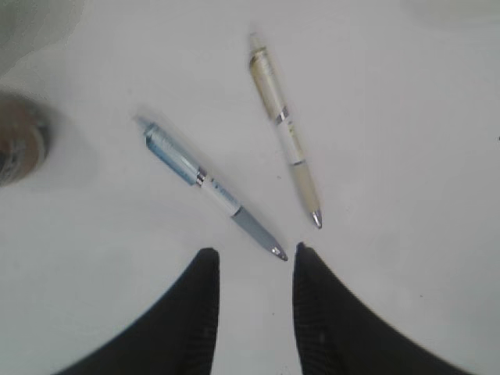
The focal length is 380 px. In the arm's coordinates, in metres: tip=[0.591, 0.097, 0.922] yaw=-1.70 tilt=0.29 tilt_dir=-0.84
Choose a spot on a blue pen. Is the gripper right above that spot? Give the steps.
Blue pen: pixel (211, 188)
Going straight down, the gripper lands at: (213, 187)
Offset right in the image ≈ -0.002 m
Offset up in the image ≈ -0.001 m
Image right, in the arm's axes = (cos(yaw), sin(yaw)) = (cos(-1.70), sin(-1.70)) = (-0.129, -0.992)
Image up, in the arm's axes = (-sin(yaw), cos(yaw)) = (0.992, -0.129)
Move = offset right · image right + offset up · image up = -0.002 · (-0.129, -0.992) + (-0.001) · (0.992, -0.129) = (-0.001, 0.002) m
Goal = tip + move = (0.591, 0.097) + (-0.001, 0.002) = (0.590, 0.099) m
Length of the move = √((-0.001)² + 0.002²) = 0.002 m
Lined up (within 0.02 m)? 0.002 < 0.02, so yes
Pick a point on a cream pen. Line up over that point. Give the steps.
Cream pen: pixel (283, 130)
Going straight down, the gripper lands at: (213, 187)
Offset right in the image ≈ 0.050 m
Offset up in the image ≈ 0.040 m
Image right, in the arm's axes = (cos(yaw), sin(yaw)) = (cos(-1.70), sin(-1.70)) = (-0.129, -0.992)
Image up, in the arm's axes = (-sin(yaw), cos(yaw)) = (0.992, -0.129)
Move = offset right · image right + offset up · image up = 0.050 · (-0.129, -0.992) + 0.040 · (0.992, -0.129) = (0.033, -0.055) m
Goal = tip + move = (0.591, 0.097) + (0.033, -0.055) = (0.624, 0.042) m
Length of the move = √(0.033² + (-0.055)²) = 0.064 m
Lined up before moving (within 0.02 m)? 0.064 ≥ 0.02, so no
